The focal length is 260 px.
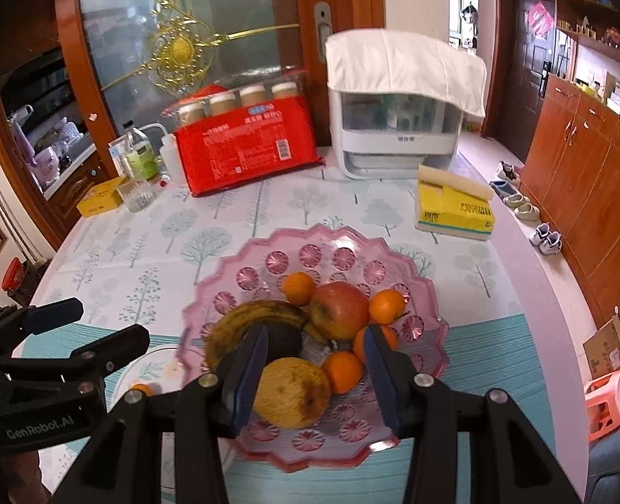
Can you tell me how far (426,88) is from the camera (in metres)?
0.335

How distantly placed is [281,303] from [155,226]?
37.4cm

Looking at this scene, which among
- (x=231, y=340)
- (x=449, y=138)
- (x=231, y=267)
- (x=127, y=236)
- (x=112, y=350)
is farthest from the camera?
(x=127, y=236)

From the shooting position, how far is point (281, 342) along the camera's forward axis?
0.250 metres

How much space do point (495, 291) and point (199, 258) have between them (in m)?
0.476

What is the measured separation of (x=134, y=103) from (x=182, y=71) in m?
0.190

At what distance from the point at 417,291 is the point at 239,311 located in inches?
7.77

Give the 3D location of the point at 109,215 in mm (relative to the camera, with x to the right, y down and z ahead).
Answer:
(-548, -105, 560)

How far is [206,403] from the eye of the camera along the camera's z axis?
0.066 metres

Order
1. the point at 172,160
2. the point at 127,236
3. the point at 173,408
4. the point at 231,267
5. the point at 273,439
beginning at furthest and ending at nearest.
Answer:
the point at 172,160 → the point at 127,236 → the point at 231,267 → the point at 273,439 → the point at 173,408

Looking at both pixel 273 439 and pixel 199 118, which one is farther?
pixel 199 118

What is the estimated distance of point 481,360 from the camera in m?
0.254

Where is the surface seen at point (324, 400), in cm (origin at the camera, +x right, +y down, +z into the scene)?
(1.3, 13.2, 20.7)

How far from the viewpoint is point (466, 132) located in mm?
2443

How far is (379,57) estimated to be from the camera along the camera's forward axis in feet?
1.080

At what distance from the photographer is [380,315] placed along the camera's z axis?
0.257 meters

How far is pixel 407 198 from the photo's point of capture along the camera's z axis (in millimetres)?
468

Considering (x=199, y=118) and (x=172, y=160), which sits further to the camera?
(x=172, y=160)

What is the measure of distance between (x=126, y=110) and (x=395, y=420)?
89.5 cm

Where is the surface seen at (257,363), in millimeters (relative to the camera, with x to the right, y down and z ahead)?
(-21, 44, 97)

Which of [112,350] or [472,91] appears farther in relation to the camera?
[472,91]

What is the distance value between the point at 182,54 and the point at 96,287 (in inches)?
22.86

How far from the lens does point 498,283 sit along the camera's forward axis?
1.063ft
